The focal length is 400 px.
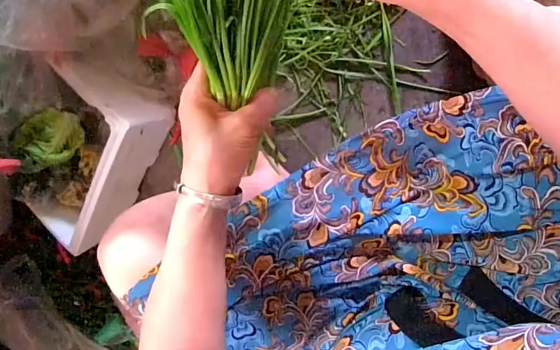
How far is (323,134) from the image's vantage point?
2.527 ft

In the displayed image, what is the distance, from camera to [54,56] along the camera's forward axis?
67.4 cm

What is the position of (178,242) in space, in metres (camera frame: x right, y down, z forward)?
(-0.085, 0.059, 0.325)

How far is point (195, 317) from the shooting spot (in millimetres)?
334

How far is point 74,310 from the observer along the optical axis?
103.4cm

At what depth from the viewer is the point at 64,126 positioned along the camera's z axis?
2.361 ft

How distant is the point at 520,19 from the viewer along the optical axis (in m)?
0.163

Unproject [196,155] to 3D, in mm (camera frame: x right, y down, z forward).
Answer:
(-65, -14, 306)

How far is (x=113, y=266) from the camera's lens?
38.6 cm

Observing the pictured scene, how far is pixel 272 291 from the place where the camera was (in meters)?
0.417

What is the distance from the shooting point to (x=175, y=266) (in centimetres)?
33.1
